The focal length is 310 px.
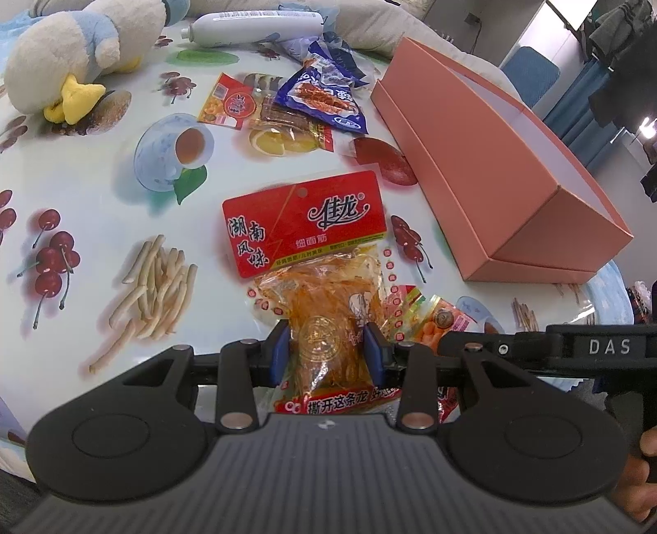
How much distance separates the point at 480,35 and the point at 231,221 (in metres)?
2.274

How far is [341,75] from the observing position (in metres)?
0.392

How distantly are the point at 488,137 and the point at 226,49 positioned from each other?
1.302ft

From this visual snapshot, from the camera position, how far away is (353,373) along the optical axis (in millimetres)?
134

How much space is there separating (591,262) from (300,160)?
0.379 metres

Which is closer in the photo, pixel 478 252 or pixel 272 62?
pixel 478 252

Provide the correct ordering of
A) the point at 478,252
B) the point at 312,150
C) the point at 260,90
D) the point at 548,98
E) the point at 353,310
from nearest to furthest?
the point at 353,310
the point at 478,252
the point at 312,150
the point at 260,90
the point at 548,98

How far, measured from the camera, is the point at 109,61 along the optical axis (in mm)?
186

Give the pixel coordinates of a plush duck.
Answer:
[69,61]

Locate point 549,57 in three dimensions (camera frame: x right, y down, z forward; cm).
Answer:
(147.8, -134.1, 132.1)

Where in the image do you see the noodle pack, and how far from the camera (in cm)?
(316,283), 16.8 cm

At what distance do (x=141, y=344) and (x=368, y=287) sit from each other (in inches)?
5.06

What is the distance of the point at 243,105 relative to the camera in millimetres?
293

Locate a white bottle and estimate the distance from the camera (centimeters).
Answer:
(255,27), 36.5 centimeters

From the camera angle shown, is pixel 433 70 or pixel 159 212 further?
pixel 433 70

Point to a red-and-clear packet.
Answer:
[255,110]

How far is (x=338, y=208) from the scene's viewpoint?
19.0cm

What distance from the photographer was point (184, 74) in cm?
29.9

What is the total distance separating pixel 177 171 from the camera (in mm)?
207

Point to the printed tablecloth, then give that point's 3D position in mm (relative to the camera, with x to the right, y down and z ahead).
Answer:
[102,197], at (-157, -42, 169)

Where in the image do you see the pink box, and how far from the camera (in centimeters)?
(492, 173), 22.8 centimeters

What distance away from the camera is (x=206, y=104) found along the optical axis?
0.895ft

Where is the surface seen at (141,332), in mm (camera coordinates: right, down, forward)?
(-96, 39, 134)
